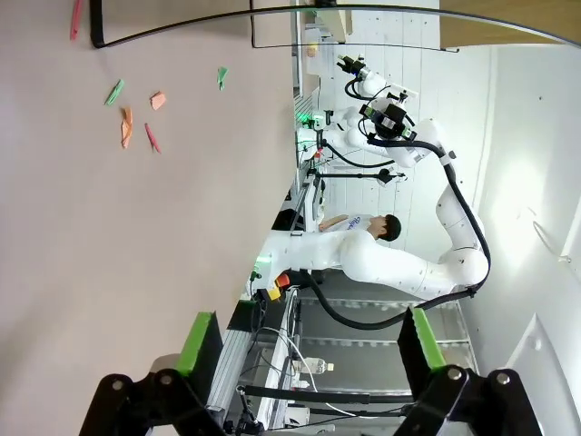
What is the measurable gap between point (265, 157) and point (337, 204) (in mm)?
2277

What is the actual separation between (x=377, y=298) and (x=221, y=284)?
280.0cm

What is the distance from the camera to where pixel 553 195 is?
5.100 feet

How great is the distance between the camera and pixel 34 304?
5.85 inches

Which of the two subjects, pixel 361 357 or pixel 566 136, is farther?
pixel 361 357

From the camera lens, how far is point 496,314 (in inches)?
85.10

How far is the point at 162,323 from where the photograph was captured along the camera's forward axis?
299mm

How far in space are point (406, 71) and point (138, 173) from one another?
257.5cm

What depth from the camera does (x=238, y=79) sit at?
0.51m

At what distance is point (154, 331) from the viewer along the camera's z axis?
28.5cm

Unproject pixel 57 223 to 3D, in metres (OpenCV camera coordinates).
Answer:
(-0.153, -0.007, 0.171)

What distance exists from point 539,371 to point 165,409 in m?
2.23

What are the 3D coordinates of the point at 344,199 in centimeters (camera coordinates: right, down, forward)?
(42.4, -32.0, 289.9)

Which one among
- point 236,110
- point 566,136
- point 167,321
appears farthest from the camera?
point 566,136

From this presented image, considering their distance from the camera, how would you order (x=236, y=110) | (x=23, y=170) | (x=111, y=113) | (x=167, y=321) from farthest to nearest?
(x=236, y=110) → (x=167, y=321) → (x=111, y=113) → (x=23, y=170)

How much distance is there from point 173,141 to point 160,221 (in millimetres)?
87

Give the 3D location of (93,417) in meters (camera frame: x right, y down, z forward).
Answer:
(-0.057, 0.051, 0.069)

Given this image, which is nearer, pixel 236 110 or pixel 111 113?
pixel 111 113

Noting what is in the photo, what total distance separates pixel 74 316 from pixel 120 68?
195 millimetres

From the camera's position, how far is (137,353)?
0.25 metres

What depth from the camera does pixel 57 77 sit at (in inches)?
6.09

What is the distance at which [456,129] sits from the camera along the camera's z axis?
7.813 feet

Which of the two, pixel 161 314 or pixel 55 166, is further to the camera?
pixel 161 314
